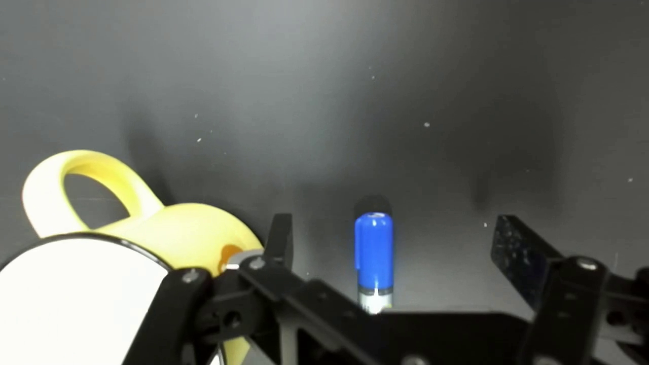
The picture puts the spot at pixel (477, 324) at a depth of 9.2 centimetres.
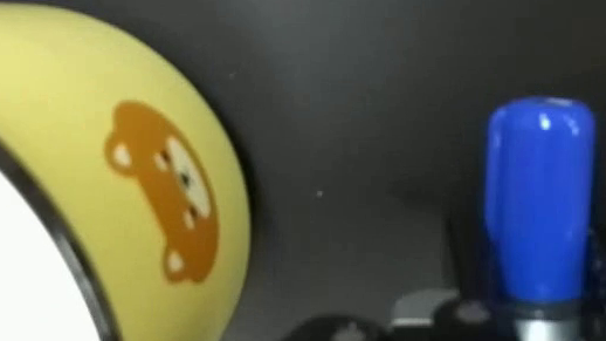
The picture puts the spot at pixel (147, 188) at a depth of 12.4 centimetres.
